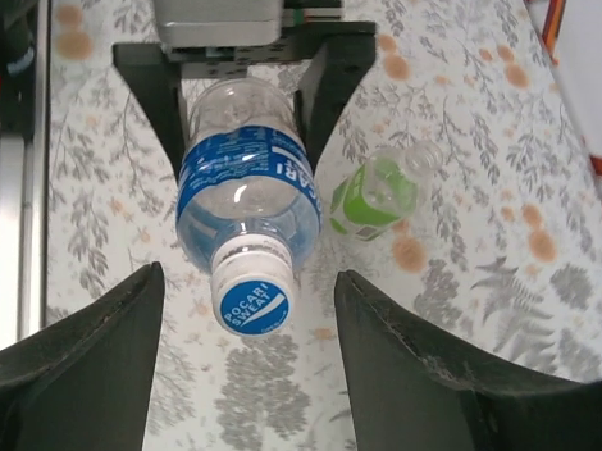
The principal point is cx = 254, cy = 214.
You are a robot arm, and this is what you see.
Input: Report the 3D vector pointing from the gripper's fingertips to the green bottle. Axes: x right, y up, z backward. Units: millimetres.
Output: 121, 45, -297
